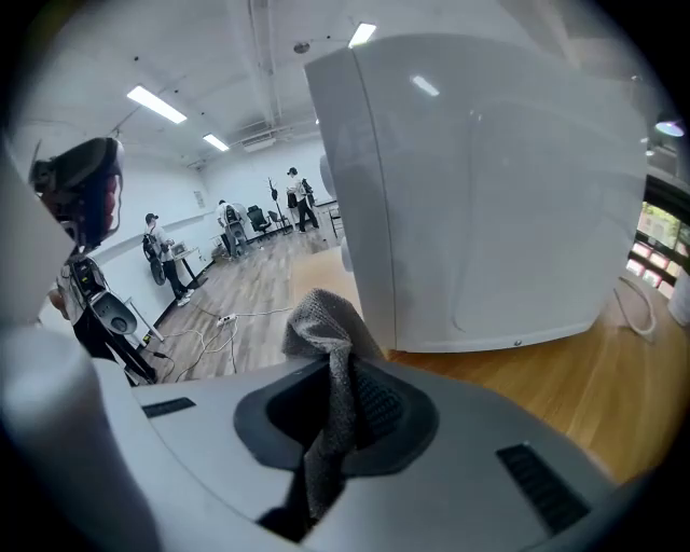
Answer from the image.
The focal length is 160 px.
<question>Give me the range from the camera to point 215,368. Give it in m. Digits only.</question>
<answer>1.06</answer>
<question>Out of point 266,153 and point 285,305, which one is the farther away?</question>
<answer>point 266,153</answer>
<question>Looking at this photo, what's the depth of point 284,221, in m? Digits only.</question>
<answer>4.53</answer>
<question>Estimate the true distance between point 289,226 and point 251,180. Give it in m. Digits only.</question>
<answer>1.82</answer>
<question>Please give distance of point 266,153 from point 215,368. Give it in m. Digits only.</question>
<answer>5.20</answer>
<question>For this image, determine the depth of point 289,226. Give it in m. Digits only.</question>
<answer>4.60</answer>
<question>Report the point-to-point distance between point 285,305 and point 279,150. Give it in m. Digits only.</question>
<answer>4.64</answer>
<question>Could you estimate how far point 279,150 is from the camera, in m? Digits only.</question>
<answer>3.85</answer>
